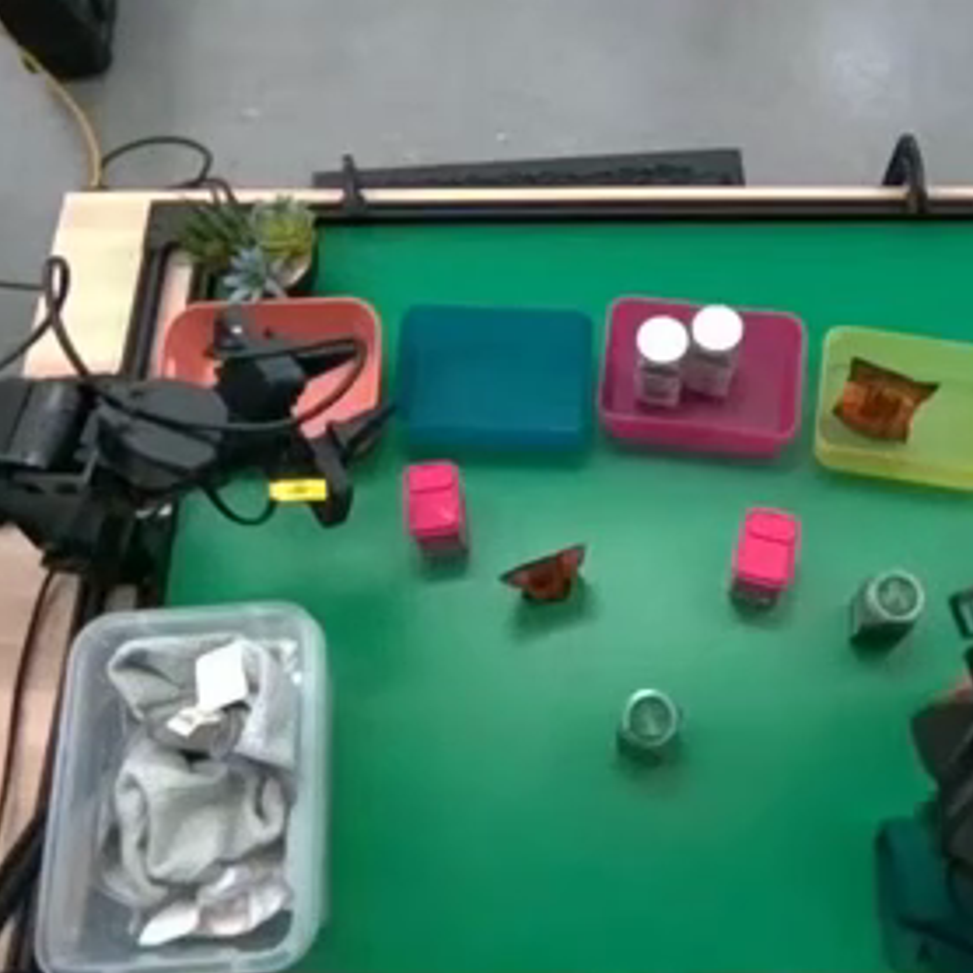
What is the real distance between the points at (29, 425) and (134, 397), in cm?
9.5
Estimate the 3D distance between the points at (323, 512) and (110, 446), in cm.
14.9
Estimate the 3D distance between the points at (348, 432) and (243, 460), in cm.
7.6
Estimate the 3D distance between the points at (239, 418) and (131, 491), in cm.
8.6
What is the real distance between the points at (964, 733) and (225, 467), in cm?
54.2
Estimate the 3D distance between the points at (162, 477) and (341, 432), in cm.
13.6
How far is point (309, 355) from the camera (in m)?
0.852
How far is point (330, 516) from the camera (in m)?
0.798
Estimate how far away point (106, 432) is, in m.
0.705
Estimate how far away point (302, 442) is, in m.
0.817
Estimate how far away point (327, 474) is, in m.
0.787
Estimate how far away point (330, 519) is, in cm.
80.2
